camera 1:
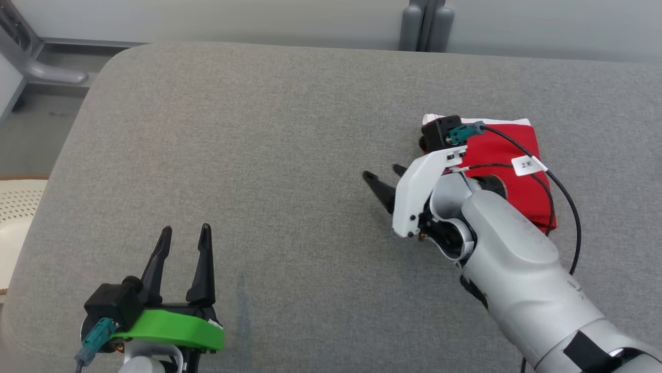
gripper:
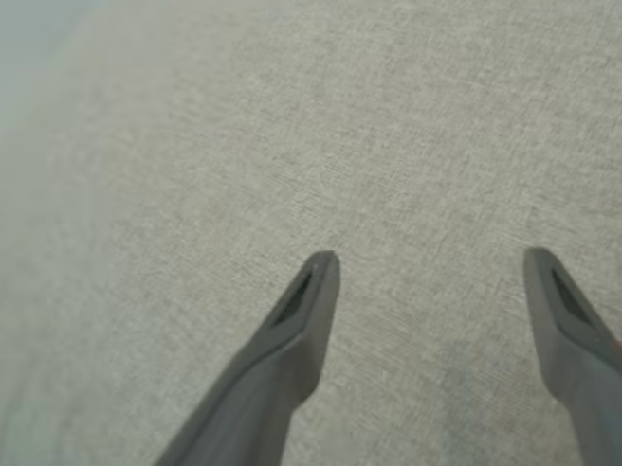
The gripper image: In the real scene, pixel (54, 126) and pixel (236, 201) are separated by 21.0 cm, point to point.
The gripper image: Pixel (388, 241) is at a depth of 18.4 cm.
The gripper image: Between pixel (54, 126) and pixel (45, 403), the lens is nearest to pixel (45, 403).
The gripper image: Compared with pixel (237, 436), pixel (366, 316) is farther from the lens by 11.0 cm.
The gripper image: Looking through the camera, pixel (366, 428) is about 16.4 cm away.
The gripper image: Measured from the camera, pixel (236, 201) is 23.8 cm away.
